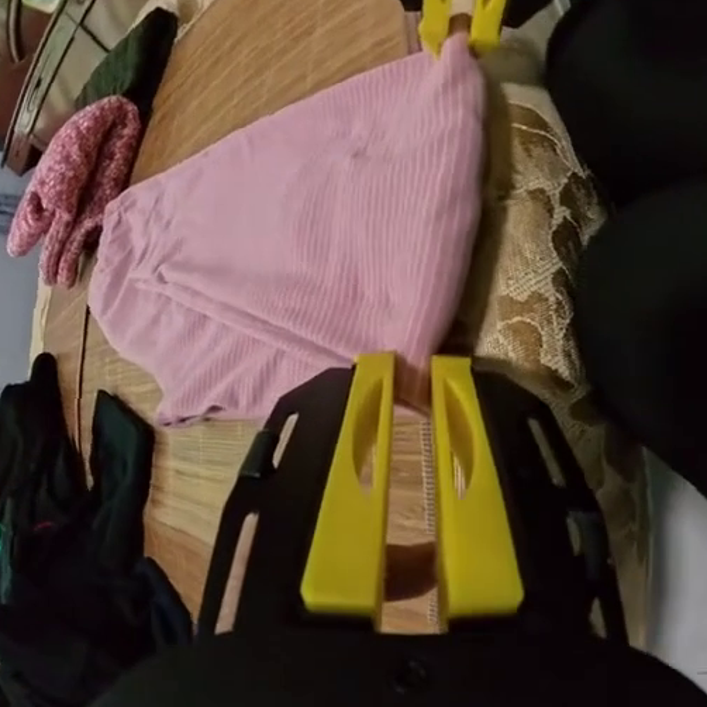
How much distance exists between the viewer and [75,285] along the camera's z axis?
39.63 inches

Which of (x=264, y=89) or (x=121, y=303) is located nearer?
(x=264, y=89)

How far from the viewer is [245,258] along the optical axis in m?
0.374

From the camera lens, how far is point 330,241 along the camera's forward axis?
0.295m

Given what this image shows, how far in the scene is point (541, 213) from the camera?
0.244m

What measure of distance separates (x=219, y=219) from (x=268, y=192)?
3.65 inches

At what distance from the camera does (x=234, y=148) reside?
43.3cm

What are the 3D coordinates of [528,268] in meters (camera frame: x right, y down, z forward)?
(0.112, -0.056, 0.236)

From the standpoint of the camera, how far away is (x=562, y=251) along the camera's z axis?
245 millimetres

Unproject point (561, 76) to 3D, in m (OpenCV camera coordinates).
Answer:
(0.148, -0.211, 0.230)

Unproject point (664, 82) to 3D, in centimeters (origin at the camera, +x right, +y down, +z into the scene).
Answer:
(17.6, -16.5, 15.5)

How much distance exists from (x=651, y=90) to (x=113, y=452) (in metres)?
0.809

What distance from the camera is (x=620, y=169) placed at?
218 millimetres

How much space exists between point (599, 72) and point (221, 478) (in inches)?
19.33

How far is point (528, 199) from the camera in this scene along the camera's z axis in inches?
9.71

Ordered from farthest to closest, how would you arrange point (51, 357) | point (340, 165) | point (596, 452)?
point (51, 357) > point (340, 165) > point (596, 452)

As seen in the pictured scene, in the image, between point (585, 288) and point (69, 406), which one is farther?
point (69, 406)

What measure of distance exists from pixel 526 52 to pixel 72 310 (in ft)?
3.920

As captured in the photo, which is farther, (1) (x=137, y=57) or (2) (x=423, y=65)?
(1) (x=137, y=57)

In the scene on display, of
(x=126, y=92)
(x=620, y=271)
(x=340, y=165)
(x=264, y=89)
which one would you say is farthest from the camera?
(x=126, y=92)

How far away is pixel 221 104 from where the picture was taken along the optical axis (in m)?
0.548

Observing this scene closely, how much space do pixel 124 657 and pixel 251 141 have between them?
0.701 metres

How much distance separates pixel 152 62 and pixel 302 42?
76.7 cm
